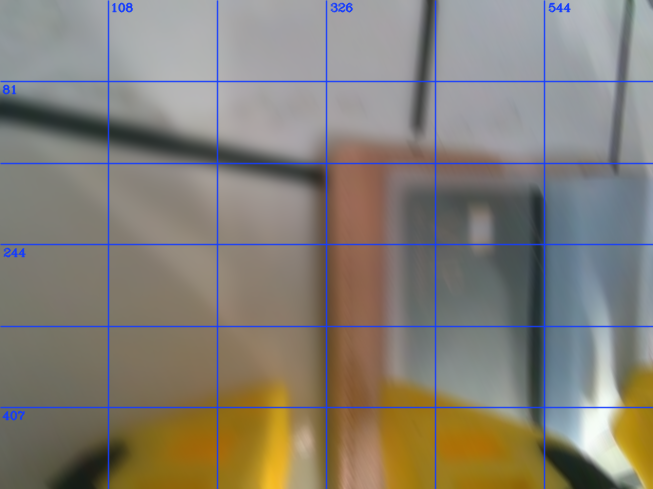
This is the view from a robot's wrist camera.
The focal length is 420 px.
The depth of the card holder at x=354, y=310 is 9.4 cm.
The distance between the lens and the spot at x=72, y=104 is 7.1 cm.
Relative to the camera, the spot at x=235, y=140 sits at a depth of 8.6 cm.
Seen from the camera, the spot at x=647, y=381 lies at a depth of 15.2 cm.
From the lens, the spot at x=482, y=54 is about 12.2 cm away.
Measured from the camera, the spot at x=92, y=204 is 7.3 cm away.
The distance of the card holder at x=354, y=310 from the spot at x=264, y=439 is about 3.7 cm.
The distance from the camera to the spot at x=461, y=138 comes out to 11.9 cm.
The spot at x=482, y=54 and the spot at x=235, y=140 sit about 8.1 cm from each other.
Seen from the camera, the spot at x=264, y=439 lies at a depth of 6.6 cm.
